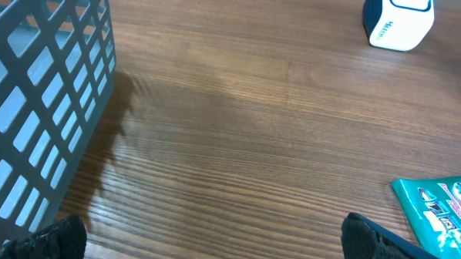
Work out how far left or right the teal pouch is from the claw. Use a full sentence.

Centering the tool tip on the teal pouch calls for a sideways translation of 242 mm right.

How far must I push the gripper forward so the fingertips line up with the teal pouch? Use a full sentence.

Looking down the gripper's axis, the fingertips are behind the teal pouch by 152 mm.

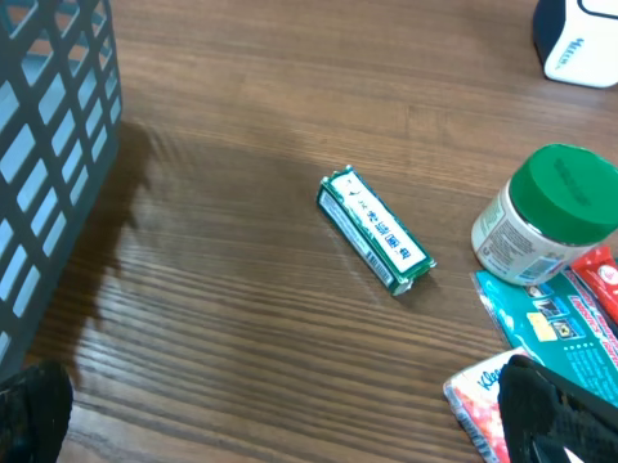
Work out how far left or right the red packet at pixel column 596, row 268 is from the claw. Use a full sentence.

Centering the tool tip on the red packet at pixel column 596, row 268 calls for a sideways translation of 227 mm right.

How far must I push the gripper forward so the fingertips line up with the red packet at pixel column 596, row 268? Use a full sentence.

Looking down the gripper's axis, the fingertips are behind the red packet at pixel column 596, row 268 by 191 mm.

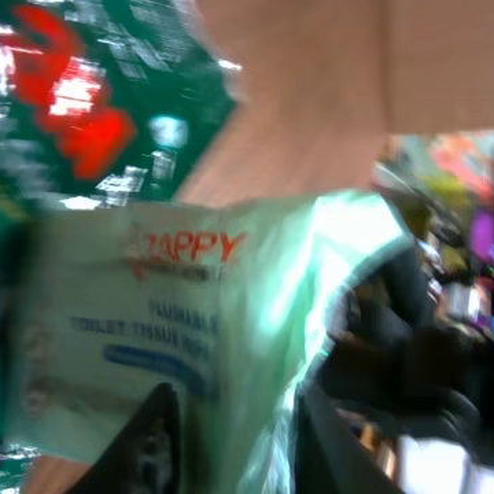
Work out how far left or right the packet at pixel column 181, row 294 is from the claw. Use a full sentence.

Centering the tool tip on the packet at pixel column 181, row 294 calls for a sideways translation of 12 mm left.

How far must I push the gripper forward so the fingertips line up with the packet at pixel column 181, row 294? Use a full sentence.

Looking down the gripper's axis, the fingertips are behind the packet at pixel column 181, row 294 by 13 mm.

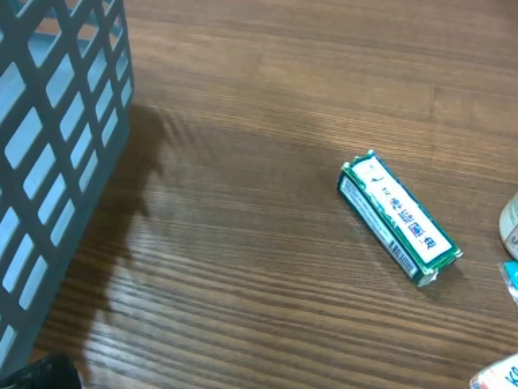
Work out how far left or right the grey basket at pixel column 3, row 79 is from the claw. Use a full sentence.

Centering the tool tip on the grey basket calls for a sideways translation of 114 mm left.

How far must I push the gripper forward so the fingertips line up with the grey basket? Use a full sentence.

Looking down the gripper's axis, the fingertips are behind the grey basket by 100 mm.

